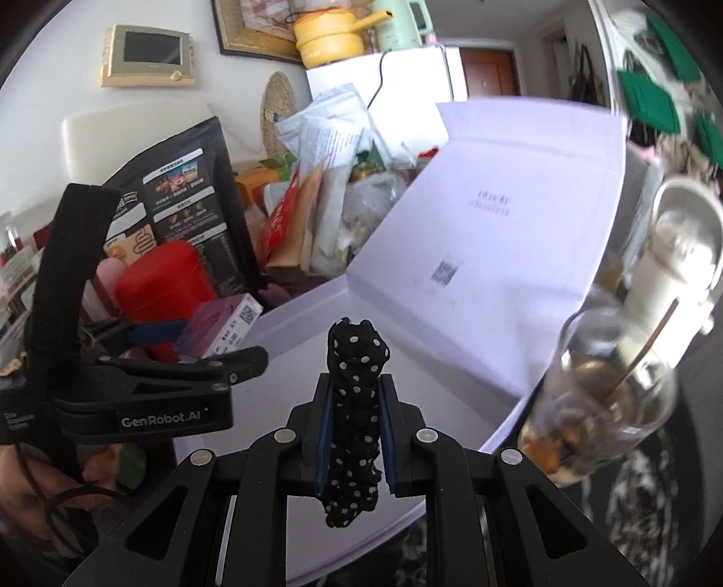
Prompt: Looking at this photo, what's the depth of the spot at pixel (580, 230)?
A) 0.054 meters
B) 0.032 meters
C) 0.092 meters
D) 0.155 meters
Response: D

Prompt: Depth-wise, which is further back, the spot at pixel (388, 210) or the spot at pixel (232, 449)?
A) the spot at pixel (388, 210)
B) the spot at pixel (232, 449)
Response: A

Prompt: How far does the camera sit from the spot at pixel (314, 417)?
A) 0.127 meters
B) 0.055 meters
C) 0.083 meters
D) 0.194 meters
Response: C

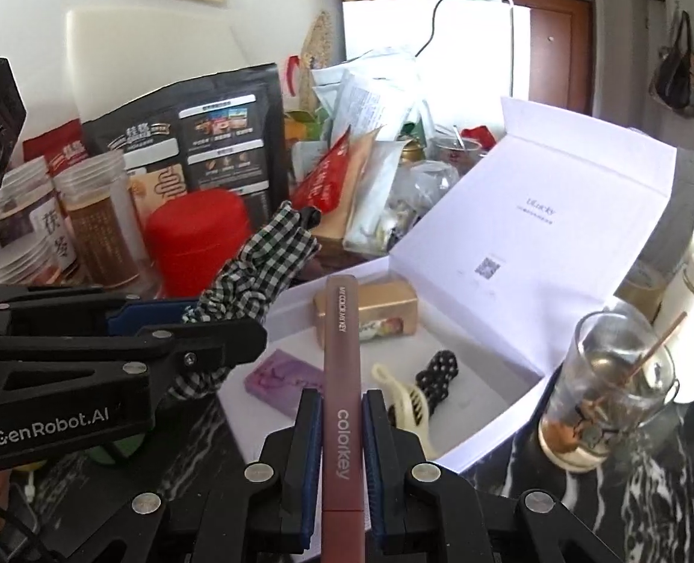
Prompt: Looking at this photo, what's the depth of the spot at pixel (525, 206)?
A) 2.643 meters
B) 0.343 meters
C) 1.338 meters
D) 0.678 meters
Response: B

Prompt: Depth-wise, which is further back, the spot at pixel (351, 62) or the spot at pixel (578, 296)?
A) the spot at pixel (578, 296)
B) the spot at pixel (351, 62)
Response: B

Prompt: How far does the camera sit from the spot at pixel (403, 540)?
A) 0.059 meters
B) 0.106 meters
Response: A

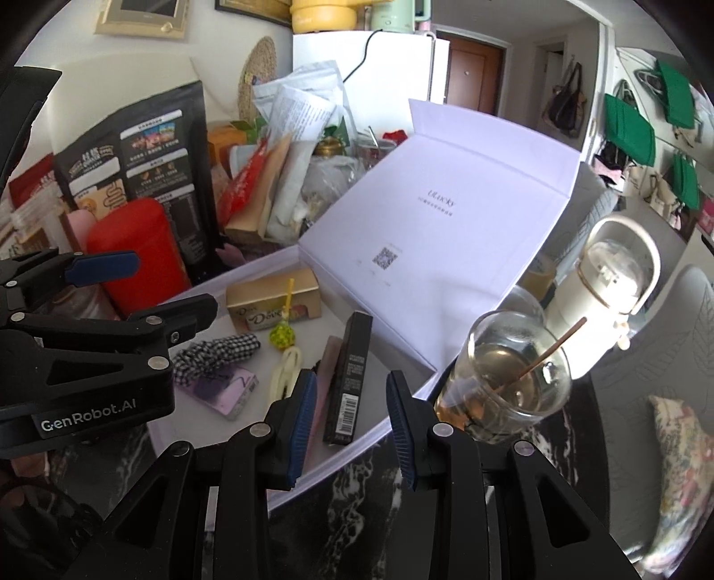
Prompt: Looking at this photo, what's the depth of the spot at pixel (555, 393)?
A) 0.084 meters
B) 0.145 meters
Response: B

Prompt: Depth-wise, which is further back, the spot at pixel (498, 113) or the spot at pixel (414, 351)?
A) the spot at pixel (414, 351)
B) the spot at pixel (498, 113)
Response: B

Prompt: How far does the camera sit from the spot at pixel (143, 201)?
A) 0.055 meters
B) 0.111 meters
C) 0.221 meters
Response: C

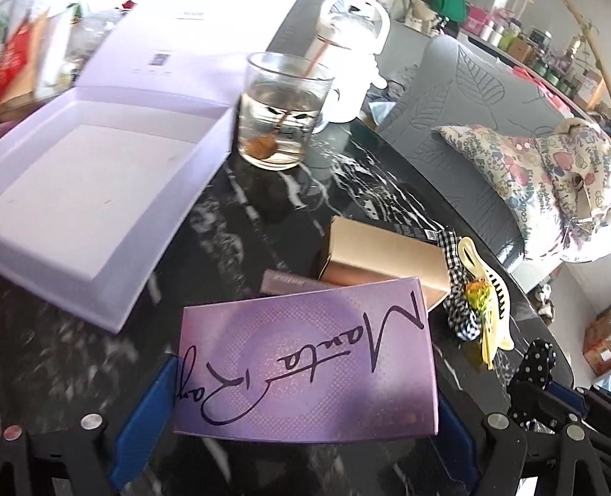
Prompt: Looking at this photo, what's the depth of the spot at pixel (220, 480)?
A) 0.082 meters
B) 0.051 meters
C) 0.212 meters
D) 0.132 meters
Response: D

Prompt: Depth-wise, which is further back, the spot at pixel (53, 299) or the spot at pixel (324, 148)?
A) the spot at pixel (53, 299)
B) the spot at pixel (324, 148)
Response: B

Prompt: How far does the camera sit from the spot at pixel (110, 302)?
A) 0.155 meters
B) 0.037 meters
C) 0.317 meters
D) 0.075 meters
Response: A

